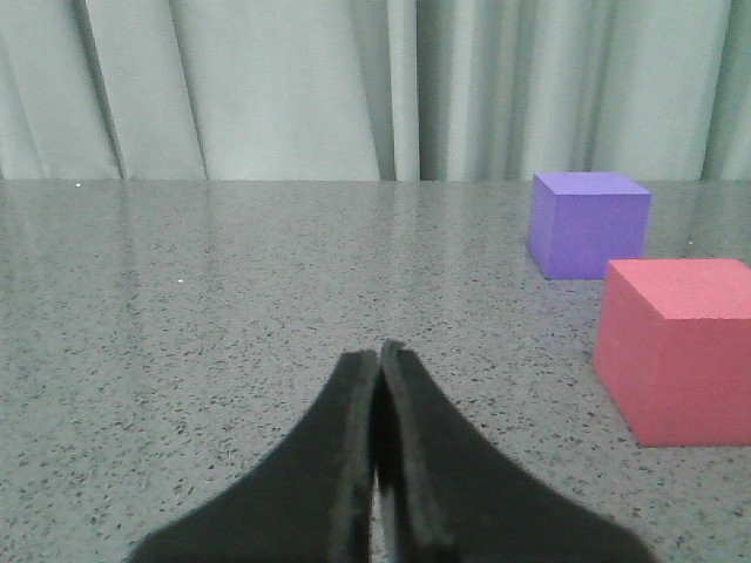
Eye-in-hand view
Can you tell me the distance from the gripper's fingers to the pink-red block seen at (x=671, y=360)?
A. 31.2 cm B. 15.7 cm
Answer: B.
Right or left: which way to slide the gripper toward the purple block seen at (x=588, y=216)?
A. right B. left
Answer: A.
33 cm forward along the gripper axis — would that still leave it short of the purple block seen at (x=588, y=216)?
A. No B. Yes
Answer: A.
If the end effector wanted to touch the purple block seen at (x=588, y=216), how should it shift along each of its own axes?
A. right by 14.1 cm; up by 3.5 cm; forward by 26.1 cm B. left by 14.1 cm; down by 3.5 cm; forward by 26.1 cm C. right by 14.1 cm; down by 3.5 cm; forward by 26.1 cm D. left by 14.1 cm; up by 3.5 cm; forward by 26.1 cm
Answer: C.
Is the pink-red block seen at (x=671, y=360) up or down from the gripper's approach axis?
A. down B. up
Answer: A.
